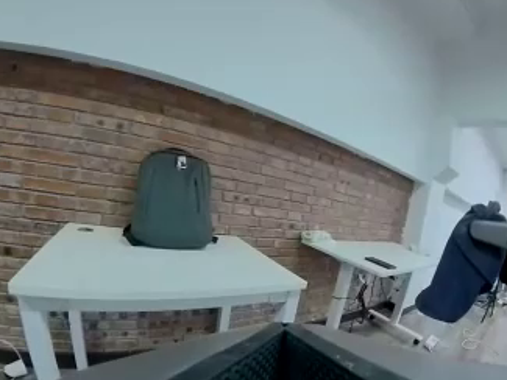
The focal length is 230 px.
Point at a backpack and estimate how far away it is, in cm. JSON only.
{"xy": [172, 215], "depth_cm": 78.2}
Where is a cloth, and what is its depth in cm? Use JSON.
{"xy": [467, 271], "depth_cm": 25.3}
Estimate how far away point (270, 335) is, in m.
0.095
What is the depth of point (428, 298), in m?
0.291
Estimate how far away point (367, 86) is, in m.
1.431
